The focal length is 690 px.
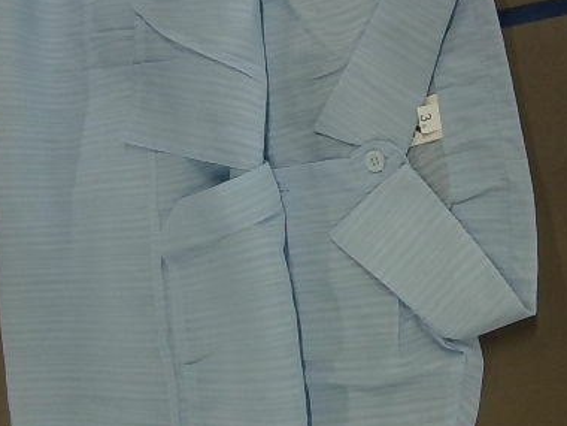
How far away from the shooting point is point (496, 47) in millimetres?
357

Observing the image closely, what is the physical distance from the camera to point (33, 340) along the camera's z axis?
514 millimetres

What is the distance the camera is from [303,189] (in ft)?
1.360

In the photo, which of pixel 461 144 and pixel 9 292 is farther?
pixel 9 292

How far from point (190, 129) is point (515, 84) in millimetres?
205

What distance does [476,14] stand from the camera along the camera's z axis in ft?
1.183

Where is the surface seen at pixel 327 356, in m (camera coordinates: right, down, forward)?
(0.026, 0.083, 0.403)

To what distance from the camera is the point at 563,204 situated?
341 mm

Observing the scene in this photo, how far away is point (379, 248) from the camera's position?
0.388 m

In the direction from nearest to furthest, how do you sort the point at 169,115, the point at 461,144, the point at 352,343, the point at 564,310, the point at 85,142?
the point at 564,310
the point at 461,144
the point at 352,343
the point at 169,115
the point at 85,142

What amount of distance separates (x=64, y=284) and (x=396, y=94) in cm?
27.4

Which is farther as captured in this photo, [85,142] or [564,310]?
[85,142]

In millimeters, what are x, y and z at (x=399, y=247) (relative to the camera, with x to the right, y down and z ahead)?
(64, 19, 382)

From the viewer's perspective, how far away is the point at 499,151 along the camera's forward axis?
1.164 feet

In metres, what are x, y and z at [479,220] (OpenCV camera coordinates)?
(0.103, 0.004, 0.360)

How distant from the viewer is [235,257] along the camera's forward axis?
1.412 ft

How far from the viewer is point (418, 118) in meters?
0.378

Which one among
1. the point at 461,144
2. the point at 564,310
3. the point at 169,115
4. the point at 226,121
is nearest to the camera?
the point at 564,310

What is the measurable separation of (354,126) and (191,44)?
0.422 ft

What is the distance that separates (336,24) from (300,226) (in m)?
0.122

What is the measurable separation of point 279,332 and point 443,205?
12.3 centimetres

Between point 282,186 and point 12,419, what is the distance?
27.6cm

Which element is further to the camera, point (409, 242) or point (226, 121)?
point (226, 121)
